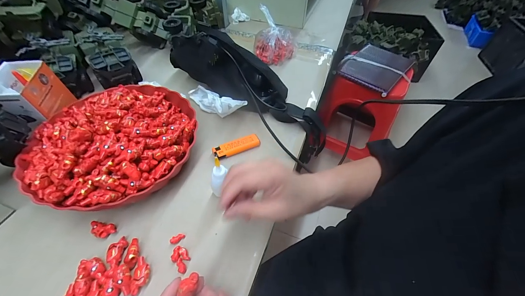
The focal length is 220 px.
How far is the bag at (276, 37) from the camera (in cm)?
57.5
